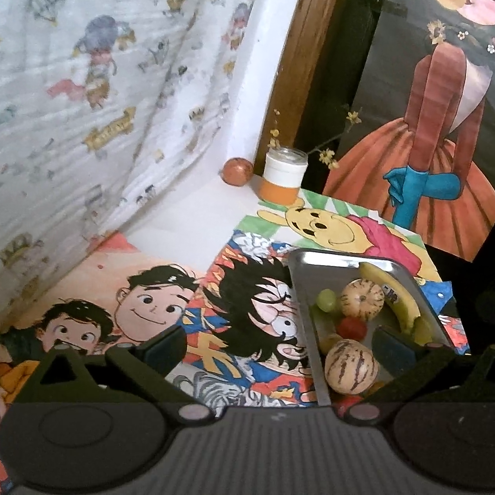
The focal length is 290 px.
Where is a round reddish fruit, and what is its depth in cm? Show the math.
Pixel: (238, 171)
Edge pixels: (229, 185), (245, 158)
Apparent size = √((245 - 229)² + (185 - 158)²) = 31 px
True size ≈ 6.6 cm
Distance from the camera = focal length · true size / apparent size = 290 · 6.6 / 31 = 61.7 cm
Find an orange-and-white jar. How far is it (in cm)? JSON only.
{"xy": [284, 174], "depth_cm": 53.8}
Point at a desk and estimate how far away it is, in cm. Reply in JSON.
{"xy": [183, 217], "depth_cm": 44.4}
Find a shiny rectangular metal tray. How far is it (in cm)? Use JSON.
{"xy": [308, 299], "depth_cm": 36.0}
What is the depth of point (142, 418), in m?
0.053
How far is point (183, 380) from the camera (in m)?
0.217
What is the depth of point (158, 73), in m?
0.250
